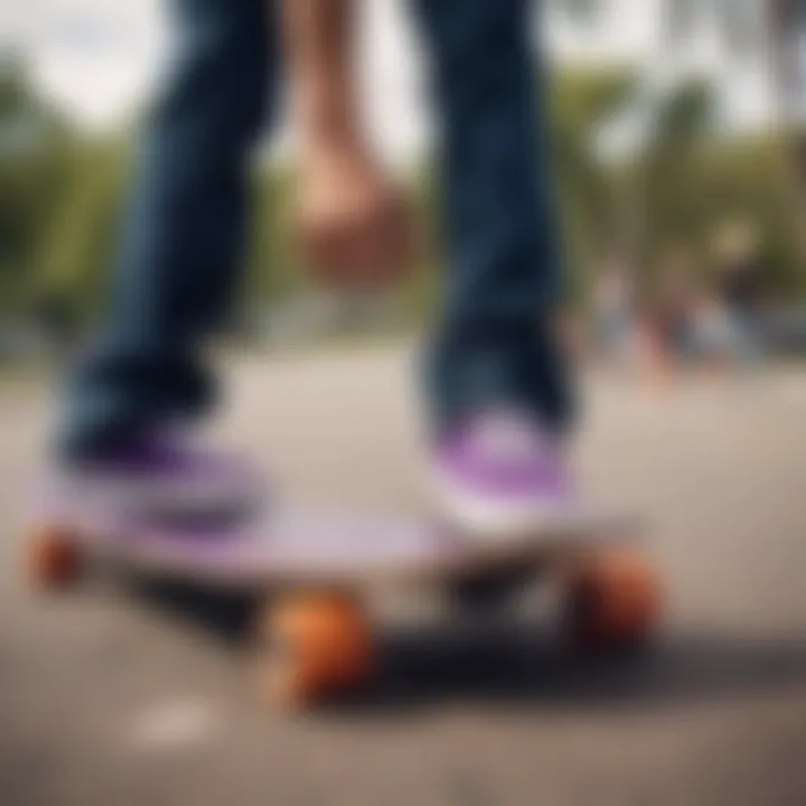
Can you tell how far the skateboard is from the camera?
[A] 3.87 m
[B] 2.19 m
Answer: [B]
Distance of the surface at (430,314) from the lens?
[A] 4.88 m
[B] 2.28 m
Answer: [B]
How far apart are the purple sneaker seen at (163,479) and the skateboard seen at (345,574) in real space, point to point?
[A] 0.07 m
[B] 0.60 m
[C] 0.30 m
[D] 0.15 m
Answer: [C]
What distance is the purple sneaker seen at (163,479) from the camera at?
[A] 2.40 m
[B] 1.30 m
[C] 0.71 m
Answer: [A]
